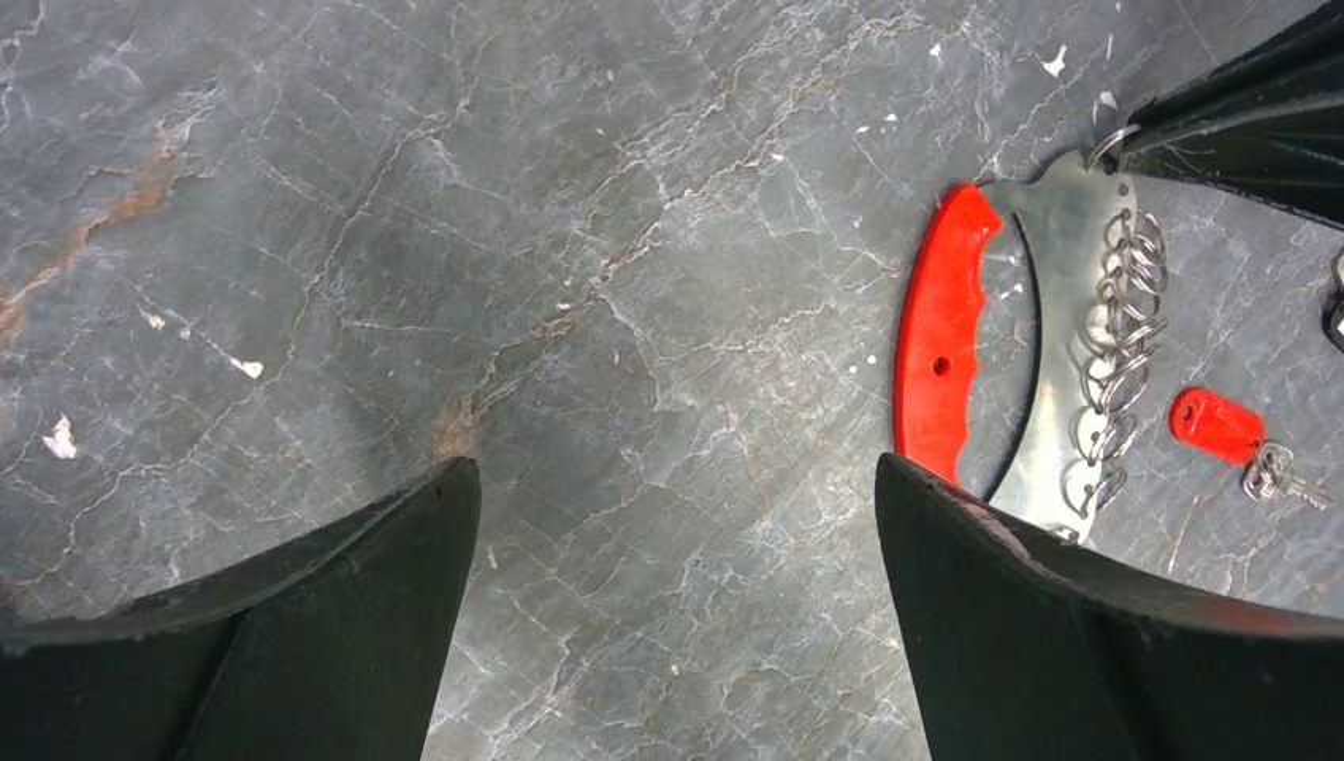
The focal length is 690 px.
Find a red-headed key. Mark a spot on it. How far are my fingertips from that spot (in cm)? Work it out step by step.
Where the fingertips would meet: at (673, 468), depth ≈ 14.9 cm
Red-headed key: at (1216, 424), depth ≈ 26.7 cm
Ahead = object depth - fingertip depth = 26.7 - 14.9 = 11.8 cm
Right of the fingertips ≈ 21.2 cm
Down from the fingertips ≈ -0.2 cm
Total distance = √(ahead² + right² + down²) = √(11.8² + 21.2² + (-0.2)²) = 24.3 cm
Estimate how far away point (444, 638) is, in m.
0.13
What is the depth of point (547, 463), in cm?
20.5
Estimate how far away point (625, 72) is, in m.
0.20
